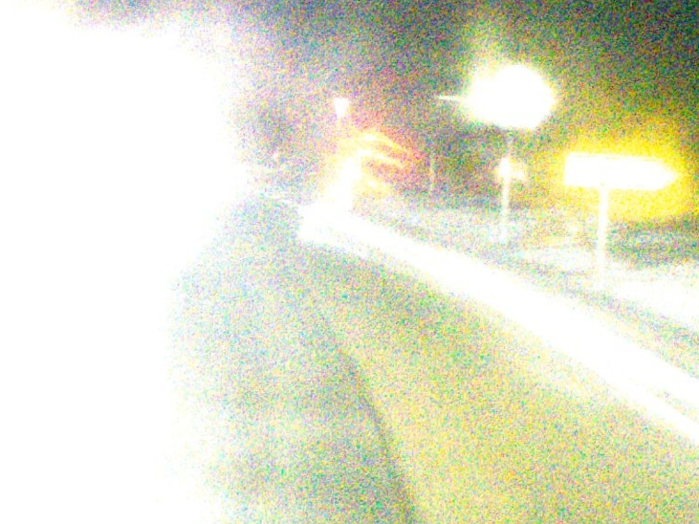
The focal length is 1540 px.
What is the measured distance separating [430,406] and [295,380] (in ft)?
3.76

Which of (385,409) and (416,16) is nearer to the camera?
(385,409)

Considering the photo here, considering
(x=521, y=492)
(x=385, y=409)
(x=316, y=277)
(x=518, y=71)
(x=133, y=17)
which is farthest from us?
(x=133, y=17)

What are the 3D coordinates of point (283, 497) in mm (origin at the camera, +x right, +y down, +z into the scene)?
(-293, 990, 6938)

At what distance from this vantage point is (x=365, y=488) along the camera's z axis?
7063mm

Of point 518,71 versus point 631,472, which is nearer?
point 631,472

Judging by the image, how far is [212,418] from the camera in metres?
8.98

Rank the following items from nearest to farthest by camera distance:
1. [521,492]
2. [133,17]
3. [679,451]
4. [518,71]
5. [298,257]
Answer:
1. [521,492]
2. [679,451]
3. [298,257]
4. [518,71]
5. [133,17]

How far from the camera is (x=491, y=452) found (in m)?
7.96

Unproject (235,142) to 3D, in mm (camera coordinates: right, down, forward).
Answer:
(-5695, -5705, 77269)

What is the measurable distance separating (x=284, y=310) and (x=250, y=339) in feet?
6.84

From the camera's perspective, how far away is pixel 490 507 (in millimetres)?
6712

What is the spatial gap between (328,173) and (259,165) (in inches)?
1743

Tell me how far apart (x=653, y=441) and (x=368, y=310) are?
6.84 meters

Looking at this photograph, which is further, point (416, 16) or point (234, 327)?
point (416, 16)

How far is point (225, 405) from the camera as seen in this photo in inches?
368

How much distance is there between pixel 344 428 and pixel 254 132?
2721 inches

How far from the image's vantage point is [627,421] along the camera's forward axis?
351 inches

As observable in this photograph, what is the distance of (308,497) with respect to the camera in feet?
23.0

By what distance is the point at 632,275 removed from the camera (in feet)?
75.8

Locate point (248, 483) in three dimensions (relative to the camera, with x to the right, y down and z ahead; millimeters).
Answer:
(-473, 979, 7282)

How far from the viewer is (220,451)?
7966 millimetres

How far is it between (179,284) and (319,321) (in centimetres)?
378
